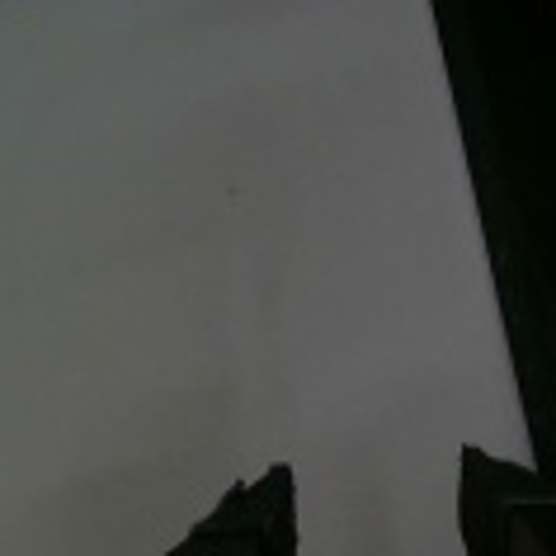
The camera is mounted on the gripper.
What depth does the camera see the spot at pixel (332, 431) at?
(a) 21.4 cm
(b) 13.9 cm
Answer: (a)
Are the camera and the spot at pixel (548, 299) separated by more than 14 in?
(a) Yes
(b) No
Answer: (b)
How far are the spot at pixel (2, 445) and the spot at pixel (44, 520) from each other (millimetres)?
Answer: 24 mm
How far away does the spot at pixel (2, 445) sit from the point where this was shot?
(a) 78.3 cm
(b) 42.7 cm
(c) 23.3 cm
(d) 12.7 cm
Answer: (c)
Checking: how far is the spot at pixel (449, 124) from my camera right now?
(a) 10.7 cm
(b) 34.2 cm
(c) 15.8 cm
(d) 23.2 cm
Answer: (d)
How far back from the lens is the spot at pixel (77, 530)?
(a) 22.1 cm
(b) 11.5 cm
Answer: (a)
